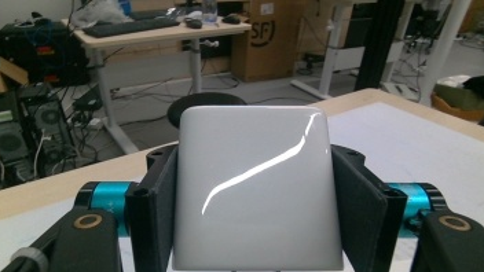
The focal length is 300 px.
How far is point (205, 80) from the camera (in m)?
2.690
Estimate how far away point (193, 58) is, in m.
1.851
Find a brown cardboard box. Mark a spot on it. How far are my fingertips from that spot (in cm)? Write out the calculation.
Where the fingertips would meet: pixel (251, 184), depth ≈ 11.4 cm
Brown cardboard box: pixel (263, 47), depth ≈ 256.4 cm
Ahead = object depth − fingertip depth = 256.4 − 11.4 = 245.0 cm
Right of the fingertips ≈ 31.3 cm
Down from the fingertips ≈ -102.0 cm
Distance = √(ahead² + right² + down²) = √(245.0² + 31.3² + (-102.0)²) = 267.2 cm
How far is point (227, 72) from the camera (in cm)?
283.2
